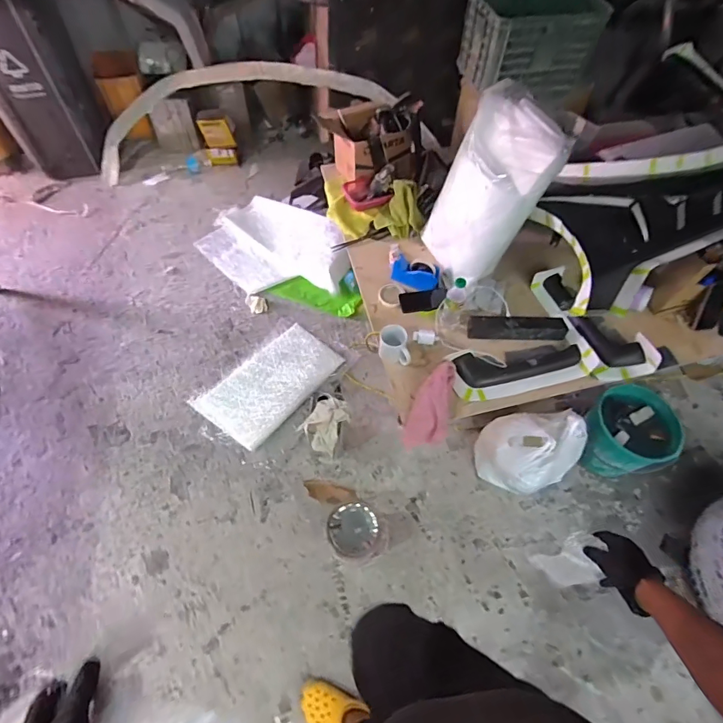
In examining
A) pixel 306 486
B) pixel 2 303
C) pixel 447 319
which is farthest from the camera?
pixel 2 303

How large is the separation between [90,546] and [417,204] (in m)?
1.60

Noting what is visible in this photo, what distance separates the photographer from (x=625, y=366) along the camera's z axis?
1339mm

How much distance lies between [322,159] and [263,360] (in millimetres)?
1047

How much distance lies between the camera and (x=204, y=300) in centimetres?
190.2

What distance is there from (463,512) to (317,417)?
61.8cm

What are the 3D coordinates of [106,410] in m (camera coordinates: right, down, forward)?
(-0.954, 0.183, 1.614)

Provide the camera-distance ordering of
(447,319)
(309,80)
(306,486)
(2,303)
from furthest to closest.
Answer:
1. (309,80)
2. (2,303)
3. (306,486)
4. (447,319)

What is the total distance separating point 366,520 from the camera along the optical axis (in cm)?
127.2

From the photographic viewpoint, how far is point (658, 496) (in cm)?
159.9

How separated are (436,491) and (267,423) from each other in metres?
0.66

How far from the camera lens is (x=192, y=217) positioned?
213.3 centimetres

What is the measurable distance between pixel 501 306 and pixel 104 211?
1936mm

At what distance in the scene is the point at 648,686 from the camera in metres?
1.26

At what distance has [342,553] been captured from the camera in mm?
1242

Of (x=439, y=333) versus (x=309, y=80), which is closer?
(x=439, y=333)

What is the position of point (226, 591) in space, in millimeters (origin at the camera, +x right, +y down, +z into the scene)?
(-417, 712, 1333)

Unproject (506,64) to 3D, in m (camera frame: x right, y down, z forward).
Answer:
(0.658, -1.347, 1.953)

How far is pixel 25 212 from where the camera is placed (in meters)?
2.09

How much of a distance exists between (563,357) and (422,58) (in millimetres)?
1592

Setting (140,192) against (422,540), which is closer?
(422,540)

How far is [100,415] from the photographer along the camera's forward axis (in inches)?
63.05

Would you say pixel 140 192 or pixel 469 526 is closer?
pixel 469 526
